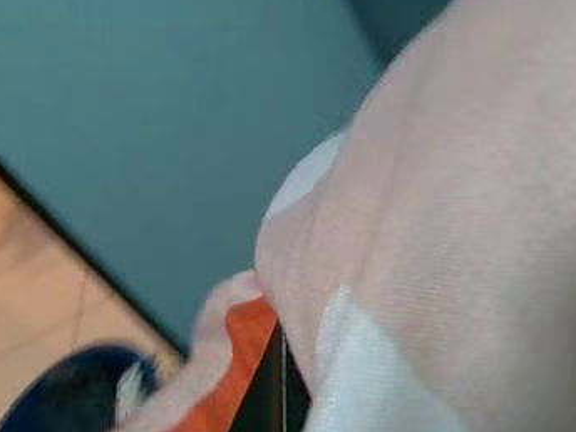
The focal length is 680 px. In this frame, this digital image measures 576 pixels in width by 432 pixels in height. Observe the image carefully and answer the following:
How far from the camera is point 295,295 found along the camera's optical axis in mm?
73

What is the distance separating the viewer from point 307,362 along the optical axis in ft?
0.23

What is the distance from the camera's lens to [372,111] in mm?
73

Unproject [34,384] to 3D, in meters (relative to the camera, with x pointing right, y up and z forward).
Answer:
(-0.333, -0.221, 0.889)

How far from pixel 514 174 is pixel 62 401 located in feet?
3.08

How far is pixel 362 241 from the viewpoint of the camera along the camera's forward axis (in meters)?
0.06

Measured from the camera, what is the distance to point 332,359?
0.06 m

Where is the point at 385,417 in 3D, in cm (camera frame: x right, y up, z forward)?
(0.8, -1.7, 5.8)

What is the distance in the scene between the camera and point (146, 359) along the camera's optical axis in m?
0.86

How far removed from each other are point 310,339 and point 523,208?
26 mm

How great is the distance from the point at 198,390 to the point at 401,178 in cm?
7.3

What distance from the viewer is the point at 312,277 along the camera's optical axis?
0.07 meters

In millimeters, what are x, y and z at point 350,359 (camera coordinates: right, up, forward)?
(6, -13, 60)

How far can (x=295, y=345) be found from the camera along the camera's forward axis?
0.242ft

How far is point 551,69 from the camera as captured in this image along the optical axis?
58mm
